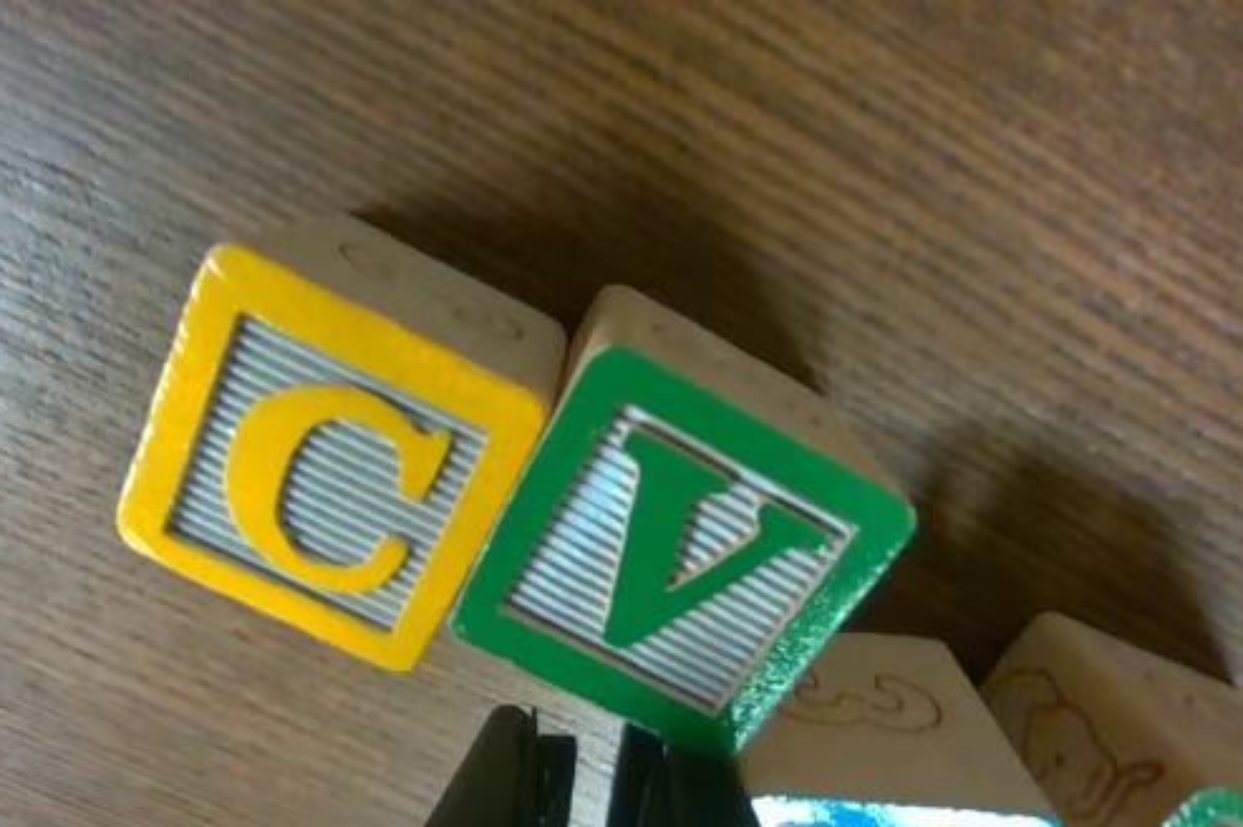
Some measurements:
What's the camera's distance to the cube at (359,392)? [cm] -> 6.7
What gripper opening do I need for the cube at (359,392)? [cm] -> 3.0
